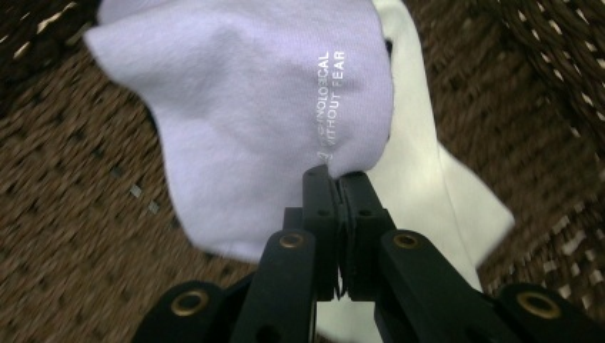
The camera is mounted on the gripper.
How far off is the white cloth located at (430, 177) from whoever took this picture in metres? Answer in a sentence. Its depth is about 0.151 metres.
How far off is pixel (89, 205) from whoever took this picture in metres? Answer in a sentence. Its depth is about 0.151 metres.
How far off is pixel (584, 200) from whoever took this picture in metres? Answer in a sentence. Its depth is about 0.168 metres.
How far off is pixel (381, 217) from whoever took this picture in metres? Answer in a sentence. Its depth is about 0.080 metres.
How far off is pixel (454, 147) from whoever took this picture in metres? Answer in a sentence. Its depth is about 0.159 metres.
